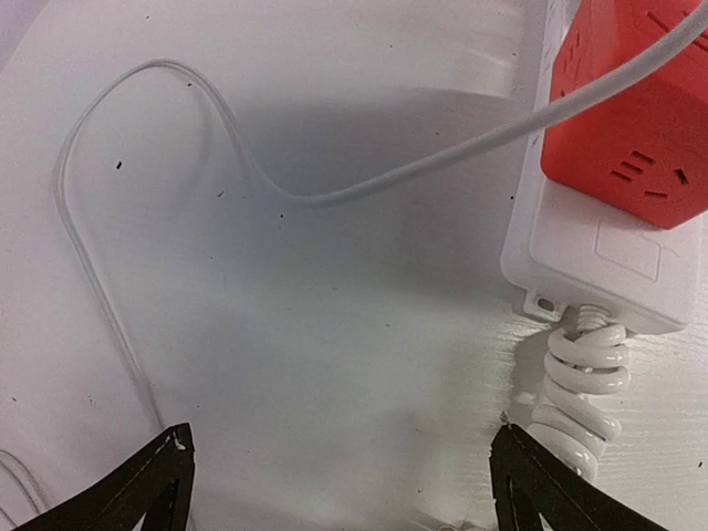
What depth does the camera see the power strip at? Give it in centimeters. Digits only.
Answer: 10.6
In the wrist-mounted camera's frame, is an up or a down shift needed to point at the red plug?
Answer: up
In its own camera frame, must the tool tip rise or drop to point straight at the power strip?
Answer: up
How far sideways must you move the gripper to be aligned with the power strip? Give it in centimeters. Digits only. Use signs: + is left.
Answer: -7.5
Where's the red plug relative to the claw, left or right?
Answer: right
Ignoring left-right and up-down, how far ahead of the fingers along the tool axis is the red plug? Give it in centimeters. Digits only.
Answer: 2.4
